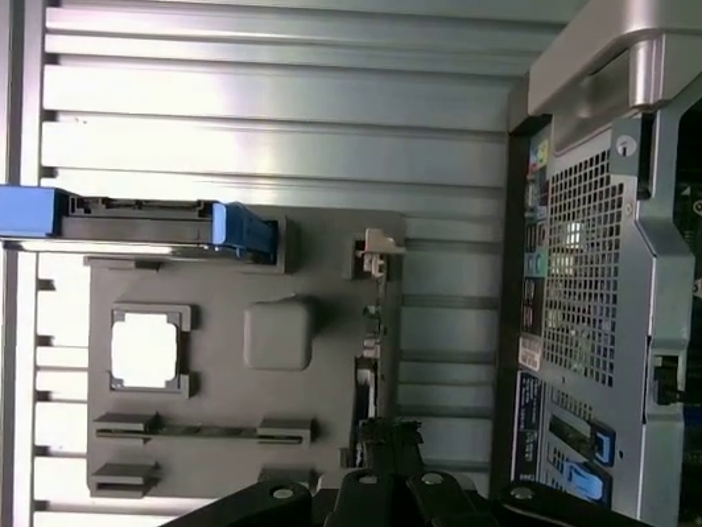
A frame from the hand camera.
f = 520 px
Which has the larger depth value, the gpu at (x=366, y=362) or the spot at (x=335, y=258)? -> the spot at (x=335, y=258)
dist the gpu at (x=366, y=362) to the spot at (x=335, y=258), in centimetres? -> 9.1 cm
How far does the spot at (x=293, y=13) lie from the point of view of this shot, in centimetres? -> 37.6 cm
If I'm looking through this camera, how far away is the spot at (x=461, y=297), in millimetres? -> 371 mm
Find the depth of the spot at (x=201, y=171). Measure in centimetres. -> 37.5 cm
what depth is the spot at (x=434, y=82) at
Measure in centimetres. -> 37.4 cm
